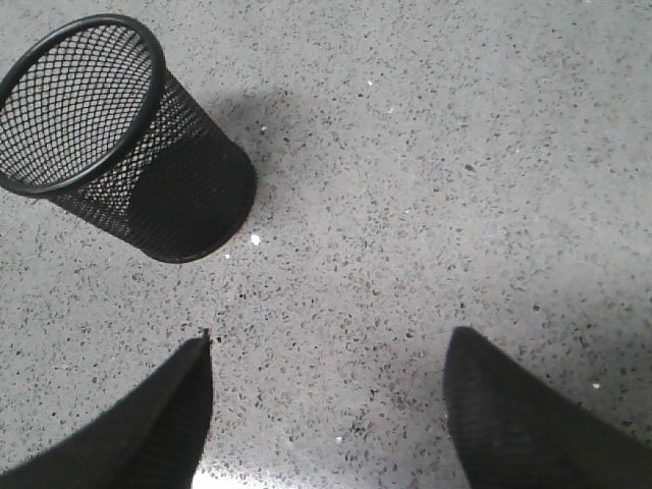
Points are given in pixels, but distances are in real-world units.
Tell me the distance between pixel <240, 48> and pixel <99, 36>. Tell me briefly.
=> Straight line: 4.6 in.
Quick check: how far is pixel <416, 454> from pixel <519, 380>? Tell me briefly.
=> Close to 5.5 in.
Please estimate how far pixel <601, 274> lies from pixel <319, 445>. Answer in a sentence.
=> I'd say 5.6 in.
Please identify which of pixel <99, 36> and pixel <240, 48> is nearest the camera. Tell me briefly.
=> pixel <99, 36>
What's the z-distance of pixel <519, 380> from the camera? Tell me briefly.
=> Close to 3.4 in.
Depth estimate for pixel <319, 445>, please. Tell me briefly.
=> Roughly 8.7 in.
